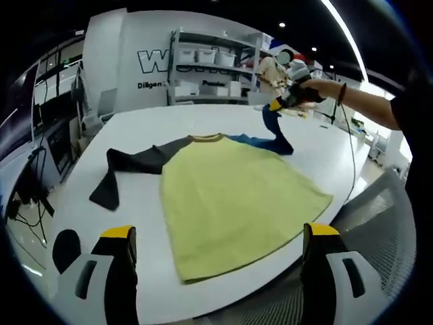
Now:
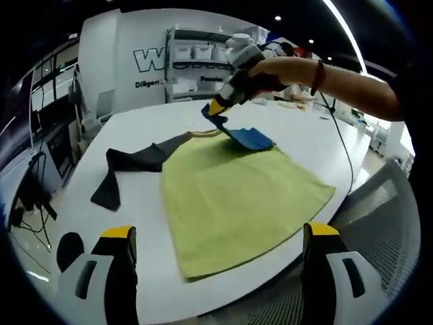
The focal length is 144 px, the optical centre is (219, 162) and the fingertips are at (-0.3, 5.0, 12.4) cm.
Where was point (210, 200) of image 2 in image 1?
[209, 203]
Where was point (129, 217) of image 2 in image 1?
[127, 217]
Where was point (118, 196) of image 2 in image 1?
[117, 195]
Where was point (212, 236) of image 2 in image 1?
[211, 239]
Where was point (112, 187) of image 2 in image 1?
[111, 186]
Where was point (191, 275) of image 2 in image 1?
[189, 278]
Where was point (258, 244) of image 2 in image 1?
[257, 248]
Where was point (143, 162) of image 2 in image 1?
[143, 164]
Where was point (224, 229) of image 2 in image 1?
[223, 233]
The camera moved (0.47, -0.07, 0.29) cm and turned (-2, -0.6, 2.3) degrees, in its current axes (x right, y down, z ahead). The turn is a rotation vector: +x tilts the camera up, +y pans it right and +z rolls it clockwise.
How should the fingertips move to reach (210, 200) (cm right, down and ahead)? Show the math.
Same point in image 1: (209, 203)
Lens distortion: small
Without the rotation = (209, 203) rotated by (2, 0.6, -2.3) degrees = (212, 198)
Shift in x = 212 − 210 = 2 px, too small to triangulate
Depth ≈ 25.1 cm
Right of the camera ≈ -1.7 cm
Down from the camera ≈ 6.7 cm
From the fingertips = (right, down, depth) − fingertips = (-1.7, 6.7, 25.1) − (-0.3, 5.0, 12.4) = (-1.4, 1.7, 12.7) cm
Between the fingers? no
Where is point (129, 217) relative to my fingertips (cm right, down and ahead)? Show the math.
Same point in image 1: (127, 217)
Lens distortion: too large to triangulate
Depth ≈ 20.0 cm
Right of the camera ≈ -15.7 cm
Down from the camera ≈ 9.6 cm
From the fingertips = (right, down, depth) − fingertips = (-15.7, 9.6, 20.0) − (-0.3, 5.0, 12.4) = (-15.4, 4.6, 7.6) cm
Between the fingers? no
